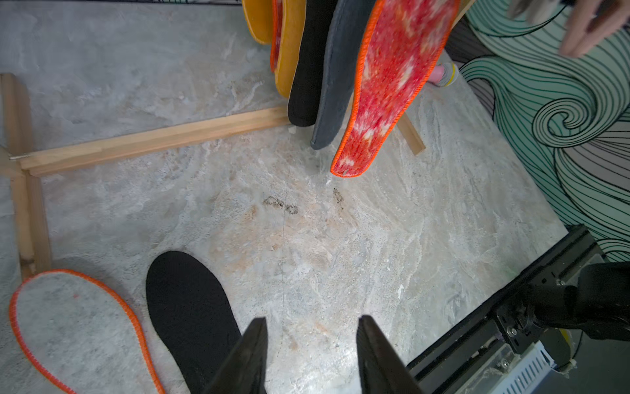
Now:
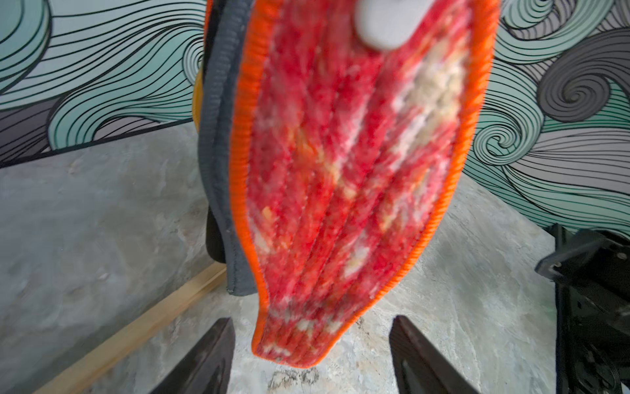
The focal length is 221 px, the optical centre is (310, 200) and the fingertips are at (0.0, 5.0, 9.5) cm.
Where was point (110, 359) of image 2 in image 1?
[182, 136]
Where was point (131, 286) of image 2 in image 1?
[196, 110]
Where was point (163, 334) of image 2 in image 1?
[210, 145]
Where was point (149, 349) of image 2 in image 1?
[200, 148]
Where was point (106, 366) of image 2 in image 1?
[178, 142]
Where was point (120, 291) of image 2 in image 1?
[189, 110]
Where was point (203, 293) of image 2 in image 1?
[240, 133]
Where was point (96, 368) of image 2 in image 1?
[174, 135]
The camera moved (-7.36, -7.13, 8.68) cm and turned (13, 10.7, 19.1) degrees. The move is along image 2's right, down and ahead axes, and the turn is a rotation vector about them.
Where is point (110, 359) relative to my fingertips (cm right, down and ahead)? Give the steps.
Match in image 1: (182, 136)
Lens distortion: small, but non-square pixels can throw off triangulation
Depth ≈ 18.8 cm
Right of the camera ≈ -17.2 cm
Down from the camera ≈ 12.7 cm
From the fingertips = (right, down, depth) - fingertips = (-17.2, 12.7, 18.8) - (0.0, 5.0, 9.5) = (-17.2, 7.7, 9.3) cm
Is that point where the fingertips would close? no
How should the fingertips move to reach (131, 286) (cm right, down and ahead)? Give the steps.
Match in image 1: (196, 110)
Lens distortion: small, but non-square pixels can throw off triangulation
Depth ≈ 25.0 cm
Right of the camera ≈ -20.4 cm
Down from the camera ≈ 9.1 cm
From the fingertips = (right, down, depth) - fingertips = (-20.4, 9.1, 25.0) - (0.0, 5.0, 9.5) = (-20.4, 4.1, 15.5) cm
Is that point where the fingertips would close? no
